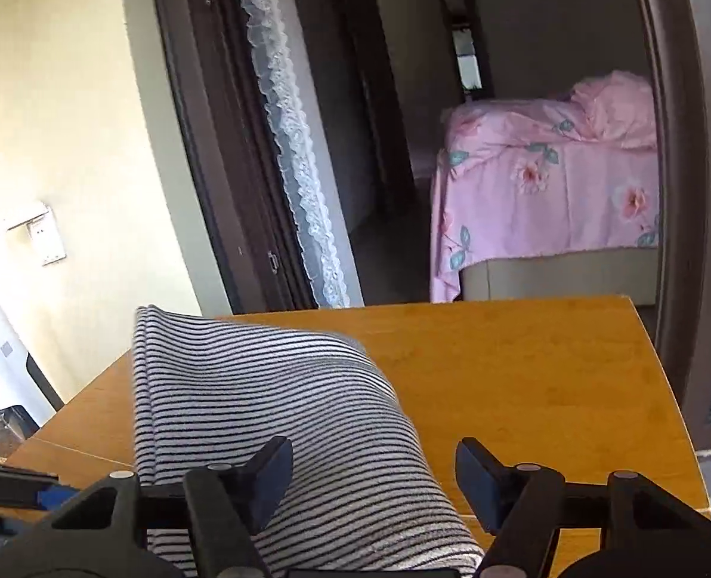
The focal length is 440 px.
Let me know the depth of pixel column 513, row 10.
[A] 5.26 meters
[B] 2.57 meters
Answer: B
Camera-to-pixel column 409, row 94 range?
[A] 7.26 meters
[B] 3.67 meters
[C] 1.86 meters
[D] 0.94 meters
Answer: B
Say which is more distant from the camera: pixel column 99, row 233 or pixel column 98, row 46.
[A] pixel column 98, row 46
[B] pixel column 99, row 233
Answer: B
